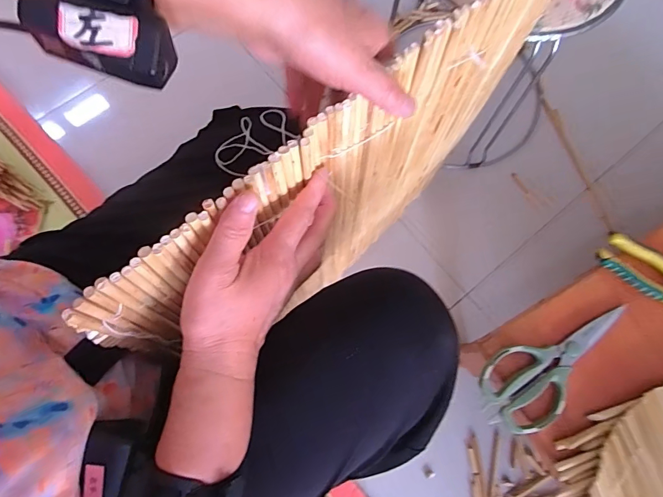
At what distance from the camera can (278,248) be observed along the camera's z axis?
0.28 meters

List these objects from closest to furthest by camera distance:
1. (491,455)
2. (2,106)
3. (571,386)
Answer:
(571,386), (491,455), (2,106)

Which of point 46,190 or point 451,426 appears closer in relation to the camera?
point 451,426

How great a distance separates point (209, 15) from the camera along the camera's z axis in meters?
0.23

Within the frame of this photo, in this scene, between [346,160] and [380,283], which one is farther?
[346,160]

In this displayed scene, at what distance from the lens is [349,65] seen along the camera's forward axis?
0.25m

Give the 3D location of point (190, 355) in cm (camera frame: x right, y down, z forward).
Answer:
(-8.8, 6.6, 25.3)

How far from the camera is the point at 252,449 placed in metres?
0.27

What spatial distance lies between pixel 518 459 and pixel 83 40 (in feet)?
2.49

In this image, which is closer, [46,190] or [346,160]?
[346,160]

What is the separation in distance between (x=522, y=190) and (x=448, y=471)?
20.43 inches

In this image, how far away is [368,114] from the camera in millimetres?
304

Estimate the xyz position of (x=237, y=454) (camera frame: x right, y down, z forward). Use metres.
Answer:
(-0.059, 0.129, 0.255)

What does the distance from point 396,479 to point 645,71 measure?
3.160 ft

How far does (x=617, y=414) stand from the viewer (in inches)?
17.80

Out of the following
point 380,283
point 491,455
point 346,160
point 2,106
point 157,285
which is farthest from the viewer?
point 2,106

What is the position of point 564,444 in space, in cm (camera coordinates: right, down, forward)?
(25.7, 21.5, 44.8)

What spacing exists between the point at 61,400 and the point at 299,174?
20.6cm

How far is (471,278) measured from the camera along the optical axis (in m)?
0.74

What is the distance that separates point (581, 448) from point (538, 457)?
233mm

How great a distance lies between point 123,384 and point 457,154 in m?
0.68

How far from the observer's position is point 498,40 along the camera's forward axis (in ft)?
1.26

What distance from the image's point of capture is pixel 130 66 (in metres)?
0.21
